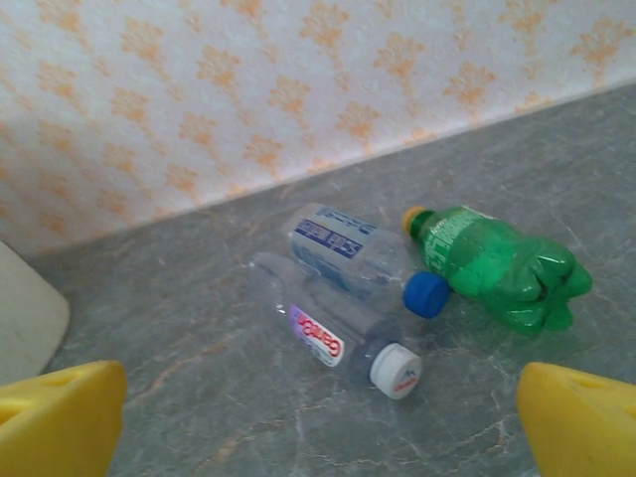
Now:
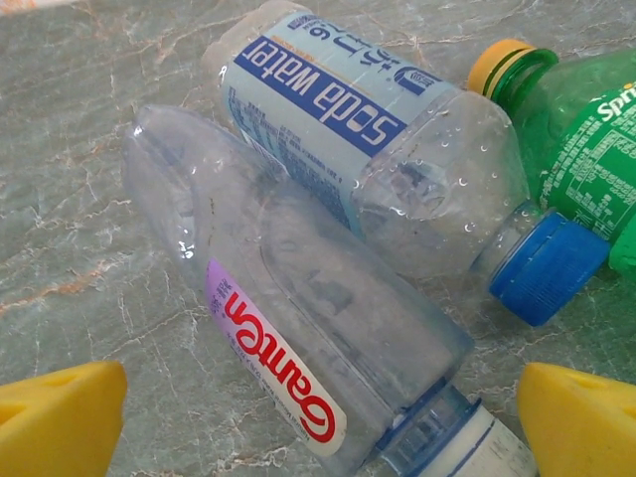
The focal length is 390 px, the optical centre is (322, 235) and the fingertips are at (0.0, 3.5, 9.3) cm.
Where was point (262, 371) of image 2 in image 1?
[314, 340]
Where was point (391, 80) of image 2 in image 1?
[357, 230]
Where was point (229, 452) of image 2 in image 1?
[301, 405]
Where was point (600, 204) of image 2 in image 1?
[439, 265]
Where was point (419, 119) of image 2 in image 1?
[368, 243]
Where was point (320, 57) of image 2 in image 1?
[329, 225]
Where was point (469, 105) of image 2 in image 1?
[386, 235]
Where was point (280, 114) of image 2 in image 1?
[315, 249]
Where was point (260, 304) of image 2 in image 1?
[311, 315]
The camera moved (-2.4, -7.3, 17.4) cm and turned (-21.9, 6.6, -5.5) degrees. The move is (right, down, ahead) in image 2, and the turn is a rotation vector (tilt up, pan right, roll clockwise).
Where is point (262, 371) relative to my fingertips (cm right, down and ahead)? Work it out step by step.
Same point in image 1: (314, 340)
Lens distortion: small
With the camera's turn undone = (314, 340) rotated by (21.9, -6.6, 5.5) degrees = (266, 185)
Parallax in y = 185 - 371 = -186 px
Pixels from centre = 185 - 235 = -50 px
Depth = (focal length * move down - pixels from centre * move ahead) / parallax = (390 * (-7.3) - (-50) * 17.4) / (-186) = (-2847 - (-870)) / (-186) = -1977 / (-186) = 10.6 cm
Right of the camera = (x - centre x) * depth / focal length = (262 - 322) * 10.6 / 390 = -1.6 cm
Down from the camera = (y - centre y) * depth / focal length = (371 - 235) * 10.6 / 390 = 3.7 cm
From the fingertips = (right, down, depth) - fingertips = (-1.6, 3.7, 10.6) - (0.0, 3.5, 9.3) = (-1.6, 0.2, 1.3) cm
Would the fingertips close on that exact spot? maybe
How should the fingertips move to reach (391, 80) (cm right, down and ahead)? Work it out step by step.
Same point in image 1: (357, 230)
Lens distortion: small
With the camera's turn undone = (357, 230) rotated by (21.9, -6.6, 5.5) degrees = (320, 74)
Parallax in x = 320 - 391 = -71 px
Pixels from centre = 320 - 322 = -2 px
Depth = (focal length * move right - pixels from centre * move ahead) / parallax = (390 * (-2.4) - (-2) * 17.4) / (-71) = (-936 - (-34.8)) / (-71) = -901.2 / (-71) = 12.7 cm
Right of the camera = (x - centre x) * depth / focal length = (391 - 322) * 12.7 / 390 = 2.2 cm
Down from the camera = (y - centre y) * depth / focal length = (80 - 235) * 12.7 / 390 = -5.0 cm
From the fingertips = (right, down, depth) - fingertips = (2.2, -5.0, 12.7) - (0.0, 3.5, 9.3) = (2.2, -8.5, 3.4) cm
Would the fingertips close on that exact spot? no
